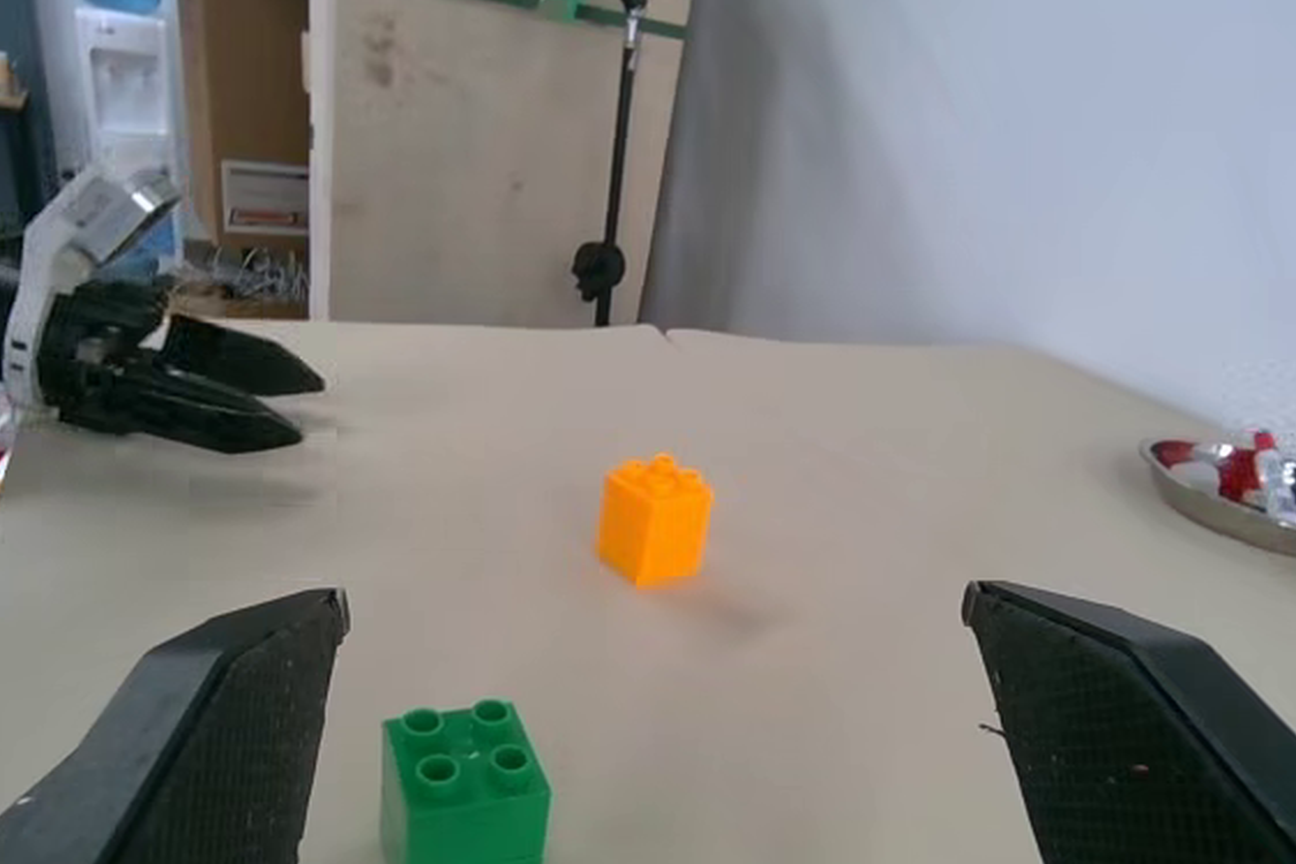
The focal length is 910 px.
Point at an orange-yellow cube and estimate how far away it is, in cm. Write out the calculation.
Location: (660, 503)
Edges: (647, 584), (663, 454)
Span in pixels = √((663 − 647)² + (584 − 454)²) = 131 px
True span ≈ 5.1 cm
Distance = focal length × true span / span in pixels = 910 × 5.1 / 131 = 35.4 cm
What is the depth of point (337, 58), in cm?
83.9
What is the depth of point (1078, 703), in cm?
8.1
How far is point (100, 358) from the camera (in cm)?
36.4
